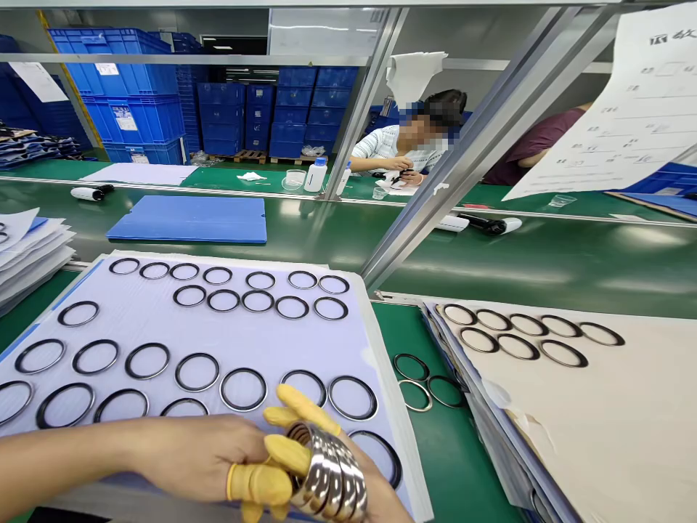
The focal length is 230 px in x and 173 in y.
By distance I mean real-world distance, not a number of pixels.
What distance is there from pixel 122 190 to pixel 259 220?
2.328 feet

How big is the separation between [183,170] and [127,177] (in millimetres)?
295

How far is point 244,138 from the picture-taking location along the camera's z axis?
141.50 inches

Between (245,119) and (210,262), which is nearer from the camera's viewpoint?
(210,262)

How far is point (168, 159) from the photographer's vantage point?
3.680ft

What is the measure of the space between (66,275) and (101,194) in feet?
1.902

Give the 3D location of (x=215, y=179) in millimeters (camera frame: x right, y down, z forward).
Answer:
(-639, -568, 1015)

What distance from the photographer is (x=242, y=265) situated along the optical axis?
416 mm

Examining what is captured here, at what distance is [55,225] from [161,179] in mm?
772

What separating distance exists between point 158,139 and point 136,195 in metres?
0.659

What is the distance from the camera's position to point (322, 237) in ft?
4.030

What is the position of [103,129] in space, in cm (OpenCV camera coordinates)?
(-130.5, -101.3, 85.6)

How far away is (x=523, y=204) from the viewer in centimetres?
156.4

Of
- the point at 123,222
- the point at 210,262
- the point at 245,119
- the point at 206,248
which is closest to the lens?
the point at 210,262

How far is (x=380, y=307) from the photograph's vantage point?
0.580m

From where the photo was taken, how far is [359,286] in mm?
473

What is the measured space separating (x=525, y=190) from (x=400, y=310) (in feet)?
1.198

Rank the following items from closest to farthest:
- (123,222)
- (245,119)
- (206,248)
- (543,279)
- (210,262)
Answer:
(210,262) < (123,222) < (543,279) < (206,248) < (245,119)

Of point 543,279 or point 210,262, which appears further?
point 543,279

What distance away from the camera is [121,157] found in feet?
3.336

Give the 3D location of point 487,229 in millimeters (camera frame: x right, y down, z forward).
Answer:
(462, -158, 1113)

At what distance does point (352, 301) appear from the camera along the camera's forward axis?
1.412 ft

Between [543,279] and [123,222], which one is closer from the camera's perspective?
[123,222]
